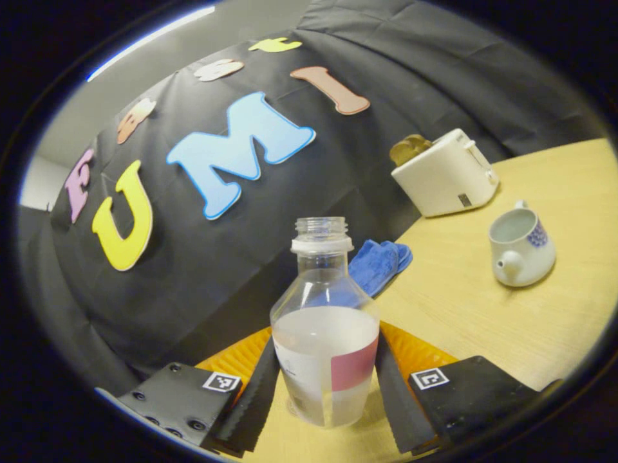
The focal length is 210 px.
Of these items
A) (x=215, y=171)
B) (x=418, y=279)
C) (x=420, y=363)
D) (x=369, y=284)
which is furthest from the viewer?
(x=215, y=171)

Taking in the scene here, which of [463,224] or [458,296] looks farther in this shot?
[463,224]

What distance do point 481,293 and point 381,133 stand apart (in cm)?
55.8

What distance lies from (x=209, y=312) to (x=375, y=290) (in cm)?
45.2

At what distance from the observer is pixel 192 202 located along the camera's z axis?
48.8 centimetres

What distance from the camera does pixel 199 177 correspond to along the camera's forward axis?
0.48m

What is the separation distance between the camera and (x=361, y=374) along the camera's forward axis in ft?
0.28

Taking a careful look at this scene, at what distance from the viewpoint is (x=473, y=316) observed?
0.15 meters

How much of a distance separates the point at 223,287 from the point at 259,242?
17.3 centimetres

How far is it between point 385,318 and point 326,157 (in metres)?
0.45

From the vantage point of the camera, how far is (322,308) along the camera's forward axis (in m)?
0.09

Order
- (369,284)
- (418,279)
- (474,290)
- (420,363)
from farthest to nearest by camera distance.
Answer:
(369,284) > (418,279) > (474,290) > (420,363)

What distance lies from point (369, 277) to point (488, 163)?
0.38 meters

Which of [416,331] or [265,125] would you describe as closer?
[416,331]

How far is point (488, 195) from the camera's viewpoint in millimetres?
272

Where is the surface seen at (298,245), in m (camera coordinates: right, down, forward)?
(-0.006, 0.008, 0.105)

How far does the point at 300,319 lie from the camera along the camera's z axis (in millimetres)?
92

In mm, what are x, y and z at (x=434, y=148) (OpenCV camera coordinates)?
(231, -178, 304)

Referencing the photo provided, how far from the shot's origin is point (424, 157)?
0.34m

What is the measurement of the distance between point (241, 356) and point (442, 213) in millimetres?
487

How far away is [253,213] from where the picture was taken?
19.57 inches

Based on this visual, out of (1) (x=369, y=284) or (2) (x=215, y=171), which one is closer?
(1) (x=369, y=284)

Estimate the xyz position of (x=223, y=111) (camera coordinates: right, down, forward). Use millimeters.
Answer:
(-271, -422, 497)
